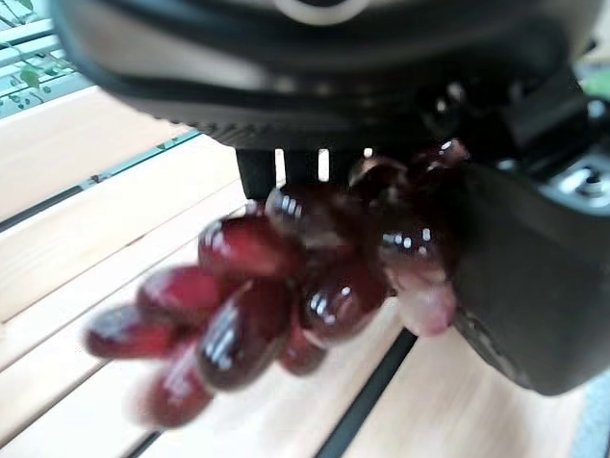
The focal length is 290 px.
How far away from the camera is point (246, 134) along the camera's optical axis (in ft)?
0.214

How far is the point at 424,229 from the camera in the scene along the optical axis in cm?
6.7

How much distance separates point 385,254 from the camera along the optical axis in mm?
71

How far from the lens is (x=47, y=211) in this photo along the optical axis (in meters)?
0.236

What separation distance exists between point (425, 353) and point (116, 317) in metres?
0.133

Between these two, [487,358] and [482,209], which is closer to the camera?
[482,209]

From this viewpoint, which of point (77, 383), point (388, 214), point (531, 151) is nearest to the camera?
point (531, 151)

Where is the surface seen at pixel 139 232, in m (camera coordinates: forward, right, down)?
(0.270, -0.148, 0.003)

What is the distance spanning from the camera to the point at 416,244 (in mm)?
66

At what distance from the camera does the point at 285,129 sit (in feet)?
0.201

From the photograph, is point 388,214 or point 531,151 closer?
point 531,151

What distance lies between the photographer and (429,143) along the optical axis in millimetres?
68

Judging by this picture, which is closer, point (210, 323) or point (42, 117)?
point (210, 323)

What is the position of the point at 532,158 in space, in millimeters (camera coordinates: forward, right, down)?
(51, 40, -12)

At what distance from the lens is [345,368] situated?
146 millimetres

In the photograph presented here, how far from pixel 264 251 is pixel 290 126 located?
3.3 cm

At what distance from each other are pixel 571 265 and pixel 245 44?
0.214 feet

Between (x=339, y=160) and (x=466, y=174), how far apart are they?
4.0cm

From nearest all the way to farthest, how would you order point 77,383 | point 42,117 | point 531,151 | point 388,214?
point 531,151
point 388,214
point 77,383
point 42,117

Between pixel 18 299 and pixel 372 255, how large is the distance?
0.911ft

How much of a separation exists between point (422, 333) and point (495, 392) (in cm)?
7.1

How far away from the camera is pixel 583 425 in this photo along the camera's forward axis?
109 millimetres

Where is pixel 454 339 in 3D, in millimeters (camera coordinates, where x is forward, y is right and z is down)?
(144, 76, 56)
